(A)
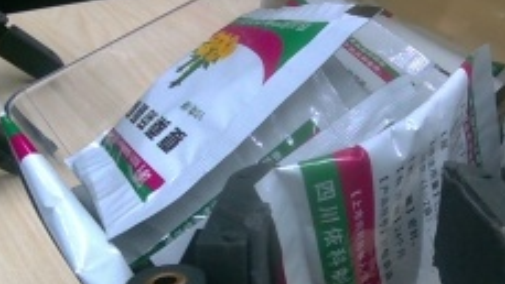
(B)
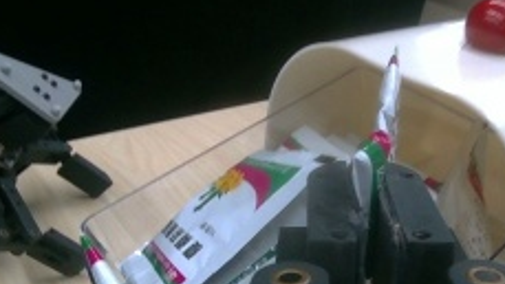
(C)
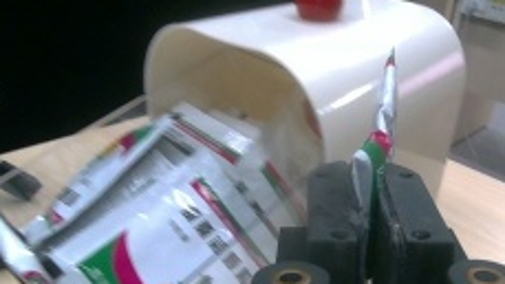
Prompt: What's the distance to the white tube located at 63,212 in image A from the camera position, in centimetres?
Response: 10.3cm

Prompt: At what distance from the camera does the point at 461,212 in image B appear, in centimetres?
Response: 17.4cm

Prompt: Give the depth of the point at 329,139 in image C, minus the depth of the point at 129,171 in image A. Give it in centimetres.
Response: 7.1cm

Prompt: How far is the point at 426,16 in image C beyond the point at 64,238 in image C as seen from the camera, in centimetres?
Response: 7.9cm

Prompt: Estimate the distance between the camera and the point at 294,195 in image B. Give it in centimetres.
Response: 16.9cm

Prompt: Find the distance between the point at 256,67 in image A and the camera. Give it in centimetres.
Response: 12.6cm

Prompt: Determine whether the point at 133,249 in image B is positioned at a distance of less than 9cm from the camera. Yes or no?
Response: no

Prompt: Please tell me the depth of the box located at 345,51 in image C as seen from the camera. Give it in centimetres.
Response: 22.2cm

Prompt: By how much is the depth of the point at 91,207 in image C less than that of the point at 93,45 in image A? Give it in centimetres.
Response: 20.1cm

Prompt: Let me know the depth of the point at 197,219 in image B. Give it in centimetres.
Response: 19.1cm

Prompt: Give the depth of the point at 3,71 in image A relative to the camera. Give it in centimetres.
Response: 36.8cm

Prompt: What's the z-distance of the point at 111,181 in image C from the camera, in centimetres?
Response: 21.0cm

